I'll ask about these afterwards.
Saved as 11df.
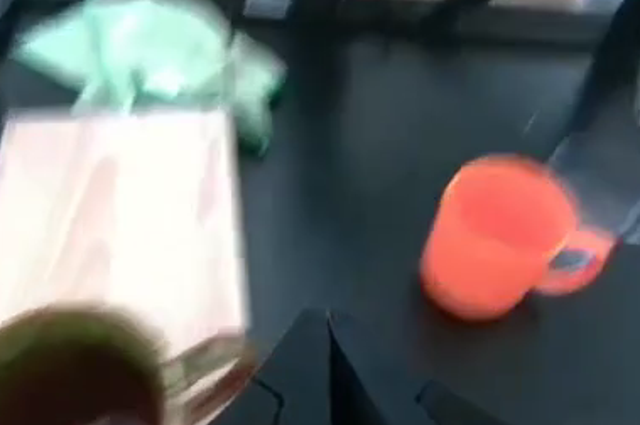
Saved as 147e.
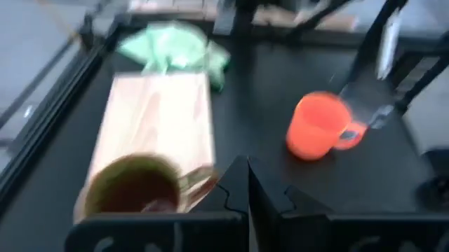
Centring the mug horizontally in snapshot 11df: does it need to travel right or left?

Right.

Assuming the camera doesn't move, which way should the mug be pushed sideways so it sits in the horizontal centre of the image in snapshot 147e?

Right.

